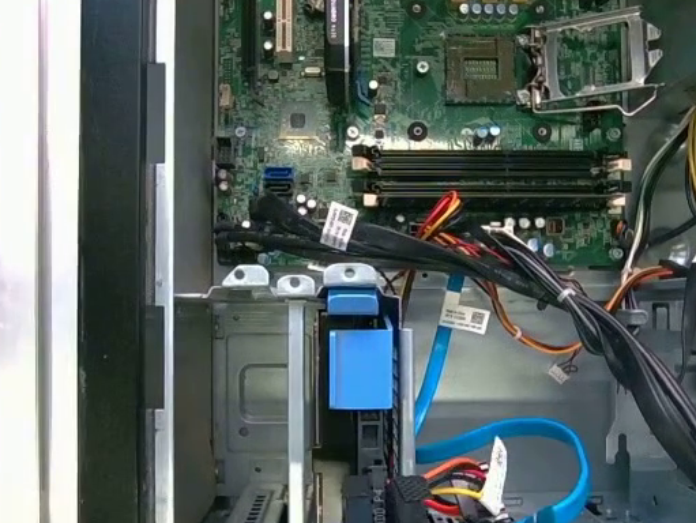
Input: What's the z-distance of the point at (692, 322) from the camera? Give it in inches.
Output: 9.7 inches
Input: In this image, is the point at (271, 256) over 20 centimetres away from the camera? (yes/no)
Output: yes
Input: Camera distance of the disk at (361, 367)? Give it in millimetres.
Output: 177 millimetres
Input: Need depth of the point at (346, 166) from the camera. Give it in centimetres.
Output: 32.5 centimetres
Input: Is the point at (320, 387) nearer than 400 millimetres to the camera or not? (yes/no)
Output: yes
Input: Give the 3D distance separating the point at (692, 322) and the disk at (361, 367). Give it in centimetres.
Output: 17.1 centimetres
